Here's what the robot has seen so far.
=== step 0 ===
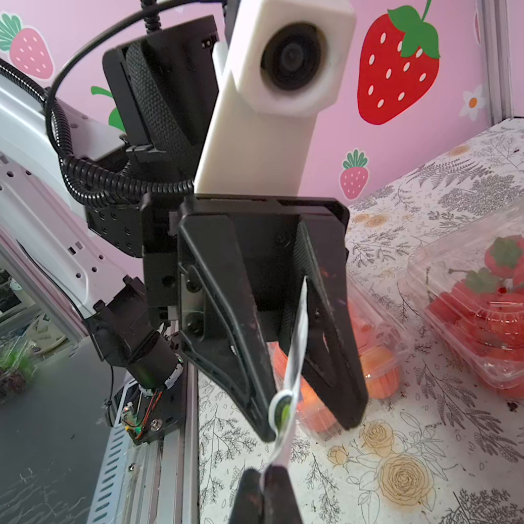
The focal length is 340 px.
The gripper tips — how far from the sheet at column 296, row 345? 5.1 cm.
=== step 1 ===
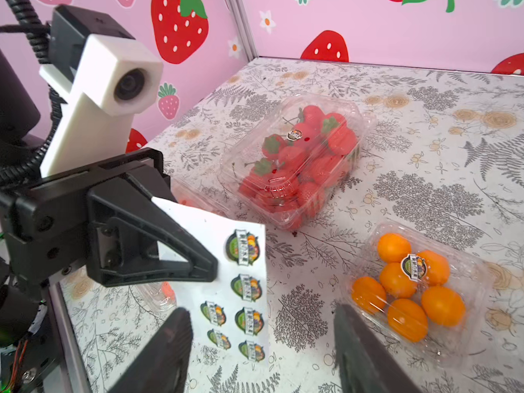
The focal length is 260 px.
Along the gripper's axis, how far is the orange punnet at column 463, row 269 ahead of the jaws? 13.6 cm.
